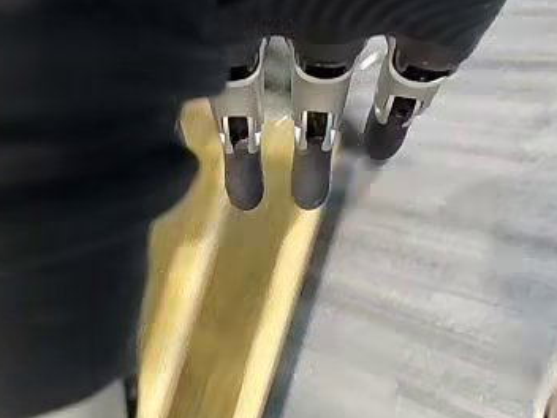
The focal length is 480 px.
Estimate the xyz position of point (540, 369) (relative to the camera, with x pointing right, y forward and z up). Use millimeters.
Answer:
(278, 503, -170)

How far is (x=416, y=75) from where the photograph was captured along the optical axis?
12.4 centimetres

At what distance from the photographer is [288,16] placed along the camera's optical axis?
70 millimetres

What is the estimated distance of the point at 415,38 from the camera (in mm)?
86

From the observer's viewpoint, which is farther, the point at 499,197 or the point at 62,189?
the point at 499,197

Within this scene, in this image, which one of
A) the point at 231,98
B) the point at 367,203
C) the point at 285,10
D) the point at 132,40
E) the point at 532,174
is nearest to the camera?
the point at 132,40

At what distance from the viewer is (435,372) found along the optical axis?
0.557 meters

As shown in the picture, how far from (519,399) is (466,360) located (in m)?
0.065

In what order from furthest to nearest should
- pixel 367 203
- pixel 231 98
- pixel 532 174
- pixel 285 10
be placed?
pixel 367 203, pixel 532 174, pixel 231 98, pixel 285 10

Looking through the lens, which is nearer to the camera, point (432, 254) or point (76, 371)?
point (76, 371)

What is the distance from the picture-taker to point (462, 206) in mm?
574

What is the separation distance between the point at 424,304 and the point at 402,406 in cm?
12.4

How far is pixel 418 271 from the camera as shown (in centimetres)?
58.8

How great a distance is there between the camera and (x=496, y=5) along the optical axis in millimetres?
83

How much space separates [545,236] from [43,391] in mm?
565

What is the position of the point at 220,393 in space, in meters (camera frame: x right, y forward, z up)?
(-0.071, 0.585, -0.226)

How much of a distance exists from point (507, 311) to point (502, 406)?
4.03 inches

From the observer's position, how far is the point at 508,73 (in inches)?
22.42

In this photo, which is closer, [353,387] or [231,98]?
[231,98]

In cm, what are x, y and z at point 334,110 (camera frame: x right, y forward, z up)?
(1.6, 14.1, 2.9)

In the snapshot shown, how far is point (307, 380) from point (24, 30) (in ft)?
2.144

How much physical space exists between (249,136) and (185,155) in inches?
3.48

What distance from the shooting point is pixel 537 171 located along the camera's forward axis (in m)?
0.535
